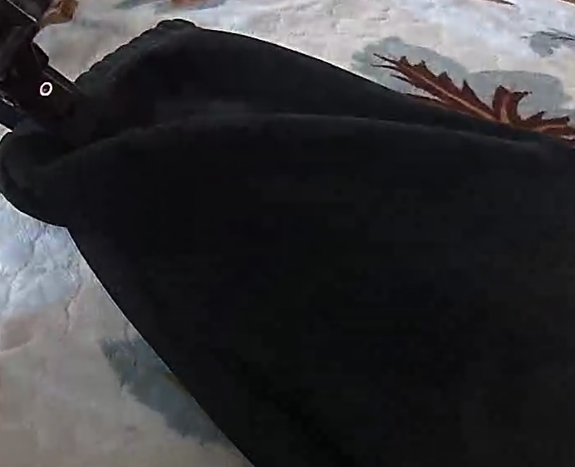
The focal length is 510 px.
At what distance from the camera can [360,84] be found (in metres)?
0.199

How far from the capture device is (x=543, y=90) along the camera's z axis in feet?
0.790

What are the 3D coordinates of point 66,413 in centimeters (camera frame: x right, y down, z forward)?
(-7.2, 4.8, 14.2)

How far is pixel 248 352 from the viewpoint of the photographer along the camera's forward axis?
0.453 feet

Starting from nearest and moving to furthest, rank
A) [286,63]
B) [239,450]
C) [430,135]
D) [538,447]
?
[538,447], [239,450], [430,135], [286,63]

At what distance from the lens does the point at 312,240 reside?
14.8 cm

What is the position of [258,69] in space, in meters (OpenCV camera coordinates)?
(-0.016, -0.070, 0.211)

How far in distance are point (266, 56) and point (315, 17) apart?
112 millimetres

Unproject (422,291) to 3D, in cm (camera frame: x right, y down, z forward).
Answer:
(3.7, 1.6, 13.6)

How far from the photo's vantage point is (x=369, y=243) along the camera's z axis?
5.71 inches

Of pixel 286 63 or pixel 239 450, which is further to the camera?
pixel 286 63

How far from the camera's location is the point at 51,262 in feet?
0.610

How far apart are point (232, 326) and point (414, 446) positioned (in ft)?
0.198

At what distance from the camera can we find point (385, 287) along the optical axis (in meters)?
0.138

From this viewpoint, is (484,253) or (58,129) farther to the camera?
(58,129)

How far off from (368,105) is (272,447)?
0.415 feet

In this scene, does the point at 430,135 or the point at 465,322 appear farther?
the point at 430,135

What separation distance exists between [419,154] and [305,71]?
0.074m

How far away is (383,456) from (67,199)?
14.6 cm

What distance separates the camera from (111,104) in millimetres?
200

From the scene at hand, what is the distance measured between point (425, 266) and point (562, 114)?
0.145 meters

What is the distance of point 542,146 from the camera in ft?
0.529

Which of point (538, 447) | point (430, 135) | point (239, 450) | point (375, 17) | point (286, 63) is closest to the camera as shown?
point (538, 447)
